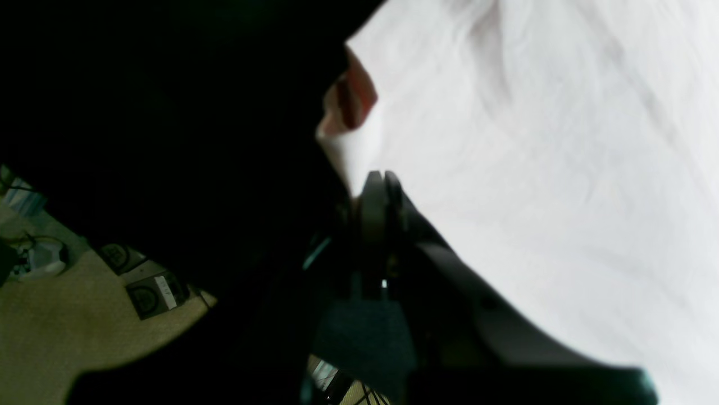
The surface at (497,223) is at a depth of 0.149 m.
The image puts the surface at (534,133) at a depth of 0.144 m.
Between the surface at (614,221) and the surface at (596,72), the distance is 0.079 m.
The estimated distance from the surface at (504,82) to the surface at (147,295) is 0.883 m.
